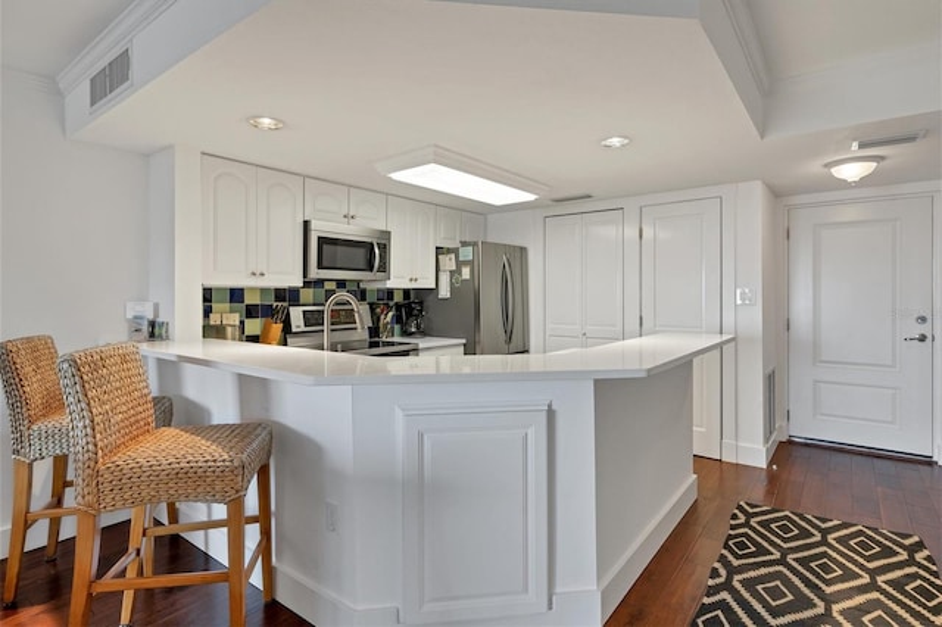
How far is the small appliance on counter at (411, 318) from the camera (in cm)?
448.0
